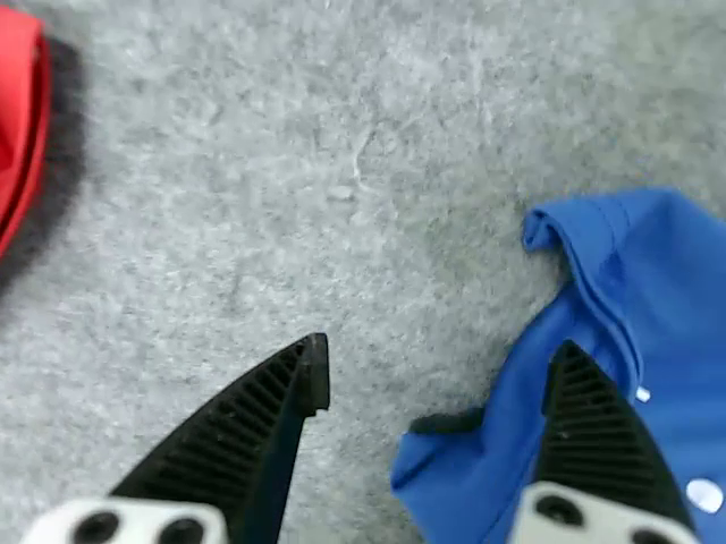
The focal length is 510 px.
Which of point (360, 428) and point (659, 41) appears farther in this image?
point (360, 428)

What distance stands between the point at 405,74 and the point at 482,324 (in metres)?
0.087

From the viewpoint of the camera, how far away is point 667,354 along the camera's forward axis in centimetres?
16.1

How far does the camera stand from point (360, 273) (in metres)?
0.170

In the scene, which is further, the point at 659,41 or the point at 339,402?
the point at 339,402

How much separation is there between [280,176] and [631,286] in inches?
4.55

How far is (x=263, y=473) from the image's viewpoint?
0.087 meters

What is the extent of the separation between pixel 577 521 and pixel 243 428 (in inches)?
2.22

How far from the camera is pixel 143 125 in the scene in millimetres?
149

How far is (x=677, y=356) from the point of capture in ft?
0.528

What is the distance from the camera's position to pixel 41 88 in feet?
0.462

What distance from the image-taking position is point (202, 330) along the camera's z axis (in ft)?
0.587

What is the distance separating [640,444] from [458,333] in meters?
0.093

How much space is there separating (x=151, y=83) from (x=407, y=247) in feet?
0.292

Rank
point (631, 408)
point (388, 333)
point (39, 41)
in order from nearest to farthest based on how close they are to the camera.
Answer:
point (631, 408) < point (39, 41) < point (388, 333)

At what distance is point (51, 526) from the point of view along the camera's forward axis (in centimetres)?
7.1

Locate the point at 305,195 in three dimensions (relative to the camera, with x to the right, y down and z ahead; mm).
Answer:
(-13, -21, 158)

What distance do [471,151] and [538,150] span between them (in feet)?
0.065

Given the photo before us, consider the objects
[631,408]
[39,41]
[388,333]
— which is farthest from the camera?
[388,333]

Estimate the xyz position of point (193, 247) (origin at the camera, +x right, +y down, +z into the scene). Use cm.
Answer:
(-5.0, -0.6, 16.5)

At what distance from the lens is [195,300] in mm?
174

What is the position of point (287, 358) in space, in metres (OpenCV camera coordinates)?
(-0.015, 0.022, 0.123)
